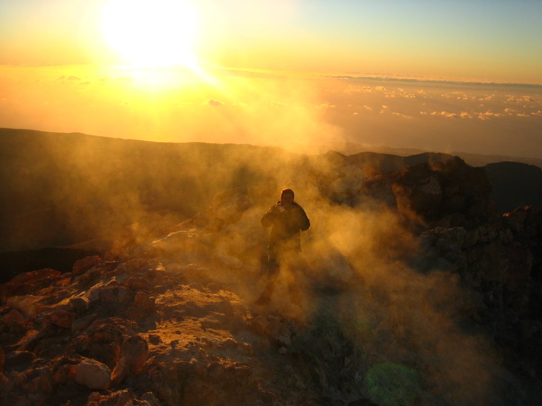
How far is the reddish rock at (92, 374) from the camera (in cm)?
346.9
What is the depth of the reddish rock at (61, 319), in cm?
460.2
